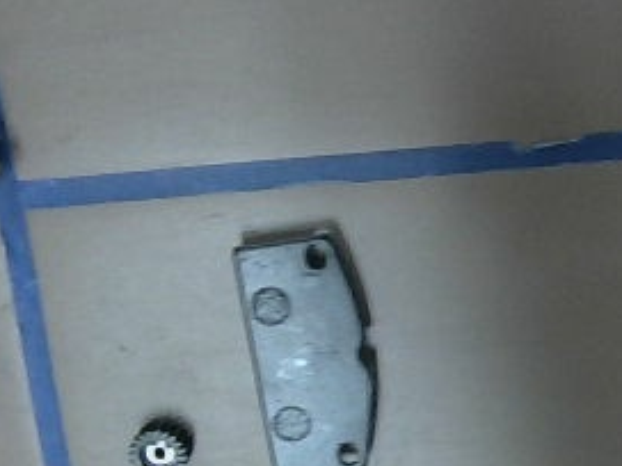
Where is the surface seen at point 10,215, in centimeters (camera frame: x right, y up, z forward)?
(-11.3, 0.5, 42.2)

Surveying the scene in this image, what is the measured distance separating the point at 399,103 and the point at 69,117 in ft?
0.400

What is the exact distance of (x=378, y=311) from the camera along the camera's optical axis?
415 millimetres

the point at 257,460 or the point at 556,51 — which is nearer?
the point at 556,51

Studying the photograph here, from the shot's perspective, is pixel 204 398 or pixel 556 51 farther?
pixel 204 398

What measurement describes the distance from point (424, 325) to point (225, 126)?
0.350 ft

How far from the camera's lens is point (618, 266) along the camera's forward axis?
0.403 m

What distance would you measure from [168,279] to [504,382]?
0.138m

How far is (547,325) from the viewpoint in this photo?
41.0 centimetres

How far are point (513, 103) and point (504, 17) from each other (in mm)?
31

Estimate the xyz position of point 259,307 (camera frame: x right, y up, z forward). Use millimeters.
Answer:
(-19, -29, 409)

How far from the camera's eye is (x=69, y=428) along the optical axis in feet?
1.427

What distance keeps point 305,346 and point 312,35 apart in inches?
4.58

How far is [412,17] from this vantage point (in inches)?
15.54

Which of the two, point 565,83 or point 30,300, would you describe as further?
point 30,300

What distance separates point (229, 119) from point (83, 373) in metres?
0.117

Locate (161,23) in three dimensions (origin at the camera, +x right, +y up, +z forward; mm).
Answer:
(-53, 75, 404)

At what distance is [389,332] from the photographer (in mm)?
416

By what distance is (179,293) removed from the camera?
420mm

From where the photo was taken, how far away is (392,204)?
407 millimetres

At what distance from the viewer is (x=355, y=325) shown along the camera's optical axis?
1.344 ft
